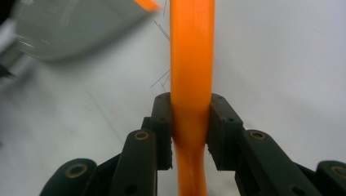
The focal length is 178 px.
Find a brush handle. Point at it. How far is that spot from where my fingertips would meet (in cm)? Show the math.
Where the fingertips would meet: at (186, 107), depth ~ 11.2 cm
Brush handle: at (192, 61), depth ~ 8.6 cm
Ahead = object depth - fingertip depth = 8.6 - 11.2 = -2.6 cm
Right of the fingertips ~ 0.1 cm
Down from the fingertips ~ -2.4 cm
Distance = sqrt(ahead**2 + right**2 + down**2) = sqrt((-2.6)**2 + 0.1**2 + (-2.4)**2) = 3.5 cm
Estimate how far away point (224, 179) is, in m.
0.136
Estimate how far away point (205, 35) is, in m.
0.084
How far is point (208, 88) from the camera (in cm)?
9.0
